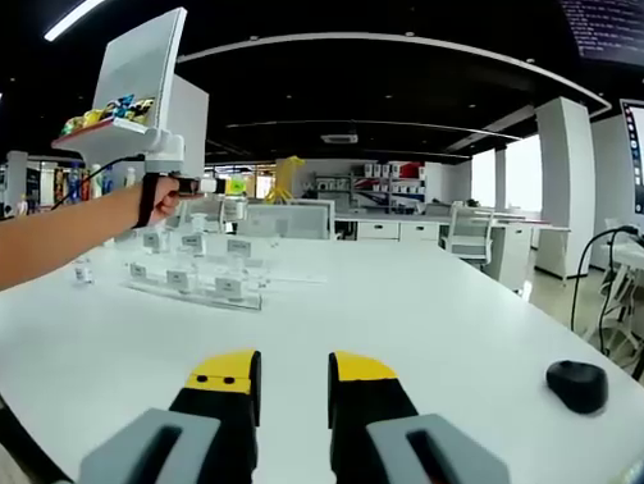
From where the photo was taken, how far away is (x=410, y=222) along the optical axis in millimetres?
2447

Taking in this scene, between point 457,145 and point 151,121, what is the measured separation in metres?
5.694

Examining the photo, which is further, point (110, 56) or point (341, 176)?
point (341, 176)

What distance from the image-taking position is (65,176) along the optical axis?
980 millimetres

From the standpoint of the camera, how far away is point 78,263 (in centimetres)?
42.2

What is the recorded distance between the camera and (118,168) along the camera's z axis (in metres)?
1.103

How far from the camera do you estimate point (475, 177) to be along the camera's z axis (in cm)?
508.7

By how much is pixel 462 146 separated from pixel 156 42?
226.69 inches

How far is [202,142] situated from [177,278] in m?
3.659

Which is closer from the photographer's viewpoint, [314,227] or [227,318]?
[227,318]

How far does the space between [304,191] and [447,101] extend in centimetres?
331.6

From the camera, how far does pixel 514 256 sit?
2345mm

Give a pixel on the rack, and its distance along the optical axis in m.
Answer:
[191, 281], 0.464 m

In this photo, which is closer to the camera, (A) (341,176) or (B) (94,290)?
(B) (94,290)

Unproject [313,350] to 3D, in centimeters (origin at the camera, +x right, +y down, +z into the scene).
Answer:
(-1.0, 14.3, 33.7)

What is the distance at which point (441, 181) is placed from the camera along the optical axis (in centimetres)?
532.2

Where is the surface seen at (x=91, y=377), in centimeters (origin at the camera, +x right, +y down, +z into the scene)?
(-25.0, 16.0, 19.0)

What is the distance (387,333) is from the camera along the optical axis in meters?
0.385
